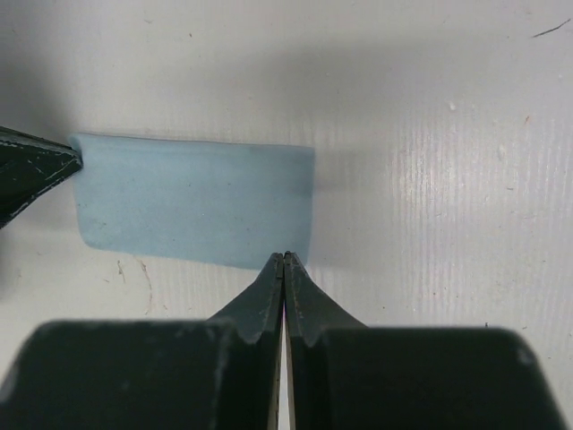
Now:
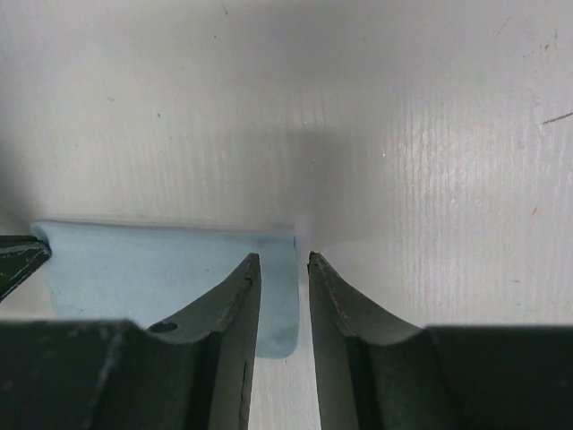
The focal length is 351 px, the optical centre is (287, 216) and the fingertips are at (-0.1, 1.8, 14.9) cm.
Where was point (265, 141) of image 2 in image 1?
[286, 59]
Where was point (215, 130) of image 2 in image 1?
[240, 49]
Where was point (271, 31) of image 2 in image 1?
out of view
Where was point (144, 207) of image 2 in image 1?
[170, 122]
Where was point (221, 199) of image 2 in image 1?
[243, 114]
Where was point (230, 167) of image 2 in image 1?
[252, 84]
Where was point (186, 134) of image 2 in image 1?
[214, 53]
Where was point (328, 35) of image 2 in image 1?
out of view
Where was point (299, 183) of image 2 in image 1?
[317, 96]
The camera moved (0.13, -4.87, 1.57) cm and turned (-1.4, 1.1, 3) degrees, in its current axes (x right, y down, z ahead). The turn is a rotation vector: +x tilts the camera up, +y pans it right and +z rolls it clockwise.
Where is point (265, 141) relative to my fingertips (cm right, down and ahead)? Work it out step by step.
Match in image 1: (286, 59)
Lens distortion: small
With the camera's turn undone = (286, 59) rotated by (1.4, -1.1, -3) degrees = (271, 49)
Disparity in y = 49 − 141 = -92 px
Pixels from centre = 49 − 216 = -167 px
Depth = (focal length × move down − pixels from centre × move ahead) / disparity = (351 × (-4.87) − (-167) × 1.57) / (-92) = (-1709.37 − (-262.19)) / (-92) = -1447.18 / (-92) = 15.7 cm
Right of the camera = (x − centre x) × depth / focal length = (265 − 287) × 15.7 / 351 = -1.0 cm
Down from the camera = (y − centre y) × depth / focal length = (141 − 216) × 15.7 / 351 = -3.4 cm
From the fingertips = (right, down, depth) − fingertips = (-1.0, -3.4, 15.7) − (-0.1, 1.8, 14.9) = (-0.9, -5.2, 0.8) cm
Is that point where the fingertips would close? no
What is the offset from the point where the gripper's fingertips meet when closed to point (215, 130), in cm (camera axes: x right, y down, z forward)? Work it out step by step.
Match in image 1: (240, 49)
Lens distortion: small
With the camera's turn undone = (240, 49) rotated by (1.4, -1.1, -3) degrees = (223, 41)
Disparity in y = 41 − 130 = -89 px
Pixels from centre = 41 − 216 = -175 px
Depth = (focal length × move down − pixels from centre × move ahead) / disparity = (351 × (-4.87) − (-175) × 1.57) / (-89) = (-1709.37 − (-274.75)) / (-89) = -1434.62 / (-89) = 16.1 cm
Right of the camera = (x − centre x) × depth / focal length = (215 − 287) × 16.1 / 351 = -3.3 cm
Down from the camera = (y − centre y) × depth / focal length = (130 − 216) × 16.1 / 351 = -3.9 cm
From the fingertips = (right, down, depth) − fingertips = (-3.3, -3.9, 16.1) − (-0.1, 1.8, 14.9) = (-3.2, -5.7, 1.2) cm
Is that point where the fingertips would close? no
